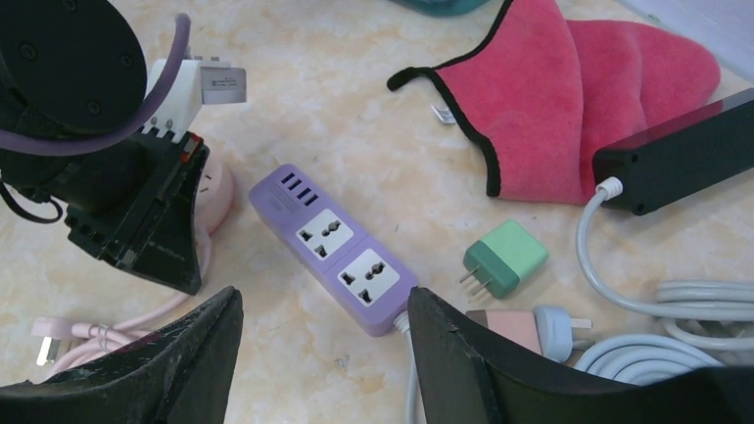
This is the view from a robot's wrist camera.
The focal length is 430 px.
[request] What is the fingertip distance to the socket at [368, 281]? [centimetres] Leave out the unit.
[reply] 15.7
[request] Give me the depth of the plug at [504, 257]. [centimetres] Leave out the unit.
[reply] 30.2
[request] Find the left/right offset of the plug at [504, 257] relative to the tips of the gripper. [centimetres] Leave out the unit. Use signs: + is right.
[reply] +12.3
